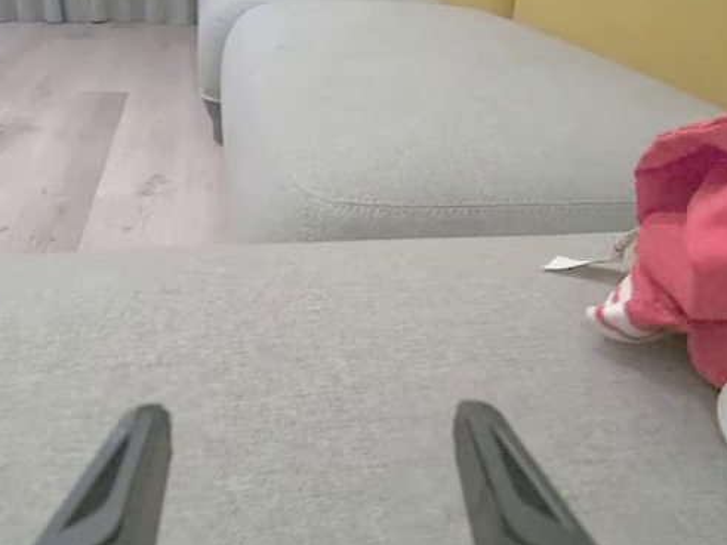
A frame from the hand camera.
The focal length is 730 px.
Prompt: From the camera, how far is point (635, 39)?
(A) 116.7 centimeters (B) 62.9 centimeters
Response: A

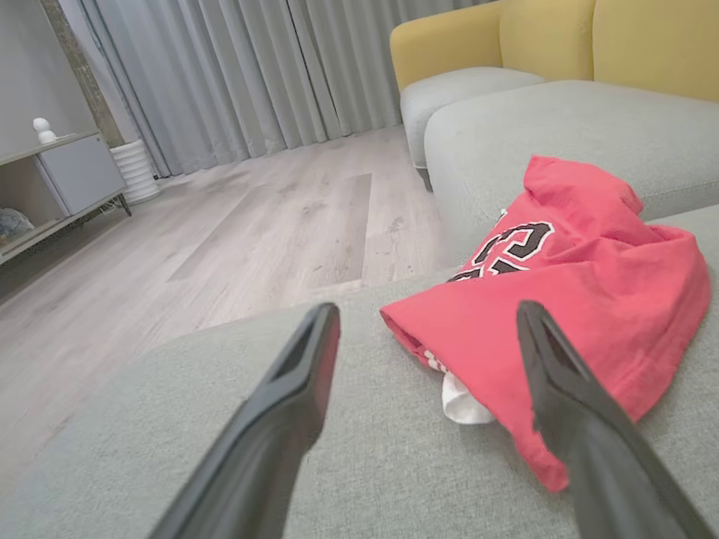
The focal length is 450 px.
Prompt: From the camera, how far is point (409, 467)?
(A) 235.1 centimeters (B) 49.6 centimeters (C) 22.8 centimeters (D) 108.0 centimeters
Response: C

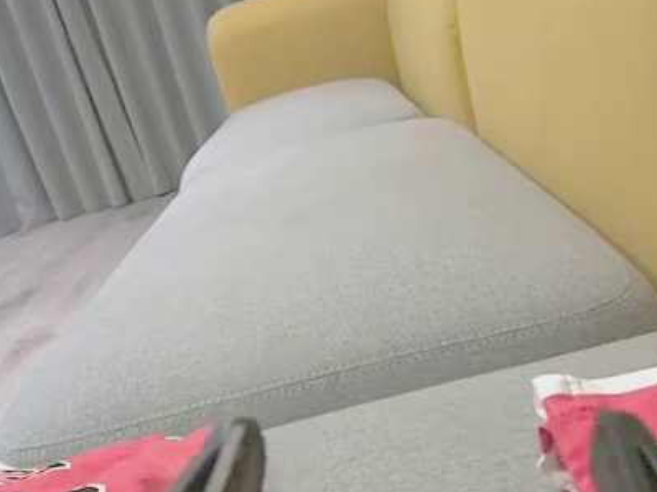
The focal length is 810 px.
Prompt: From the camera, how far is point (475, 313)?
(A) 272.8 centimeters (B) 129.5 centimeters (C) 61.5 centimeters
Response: C

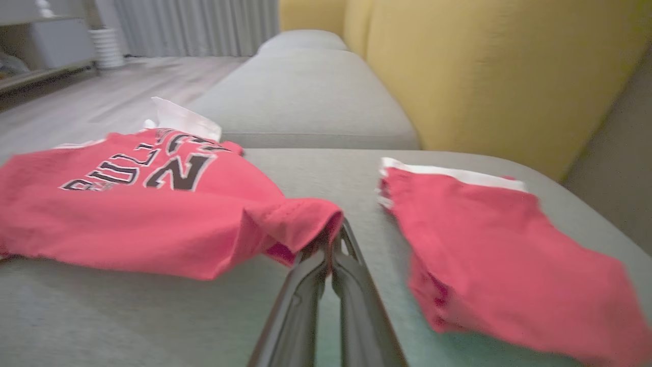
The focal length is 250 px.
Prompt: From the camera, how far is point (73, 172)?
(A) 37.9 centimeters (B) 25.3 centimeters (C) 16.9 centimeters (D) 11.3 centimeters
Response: B

